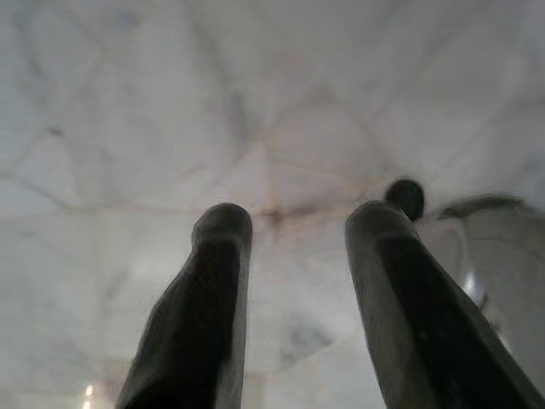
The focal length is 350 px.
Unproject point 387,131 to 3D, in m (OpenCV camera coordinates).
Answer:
(0.185, -0.118, 0.583)

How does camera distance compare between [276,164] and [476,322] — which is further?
[276,164]

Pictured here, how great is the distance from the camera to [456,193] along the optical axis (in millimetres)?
578

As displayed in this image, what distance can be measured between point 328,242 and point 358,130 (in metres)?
0.197

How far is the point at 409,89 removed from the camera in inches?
22.57

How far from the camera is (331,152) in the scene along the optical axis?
0.598m

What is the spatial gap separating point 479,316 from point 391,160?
1.809 ft

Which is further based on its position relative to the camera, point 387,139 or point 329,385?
point 329,385

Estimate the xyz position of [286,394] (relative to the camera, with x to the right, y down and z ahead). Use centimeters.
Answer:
(2.1, 35.9, 65.8)

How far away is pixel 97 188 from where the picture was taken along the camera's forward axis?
0.654 m

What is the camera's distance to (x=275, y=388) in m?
0.659

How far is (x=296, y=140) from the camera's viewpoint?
0.604m

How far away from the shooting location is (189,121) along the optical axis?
62.1 cm

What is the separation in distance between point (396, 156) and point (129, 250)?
0.508 meters

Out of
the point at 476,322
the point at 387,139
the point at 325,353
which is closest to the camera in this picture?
the point at 476,322

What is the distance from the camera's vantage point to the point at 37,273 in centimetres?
70.1

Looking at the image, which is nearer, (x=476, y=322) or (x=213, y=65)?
(x=476, y=322)

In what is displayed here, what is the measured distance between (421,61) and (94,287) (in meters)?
0.715

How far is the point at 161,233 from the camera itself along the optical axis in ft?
2.129

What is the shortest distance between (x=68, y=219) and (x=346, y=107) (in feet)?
1.816

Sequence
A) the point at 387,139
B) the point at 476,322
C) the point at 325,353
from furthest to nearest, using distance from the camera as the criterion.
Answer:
the point at 325,353, the point at 387,139, the point at 476,322

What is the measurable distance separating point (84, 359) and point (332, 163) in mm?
629

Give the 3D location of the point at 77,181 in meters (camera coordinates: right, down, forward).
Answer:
(-0.372, -0.041, 0.659)
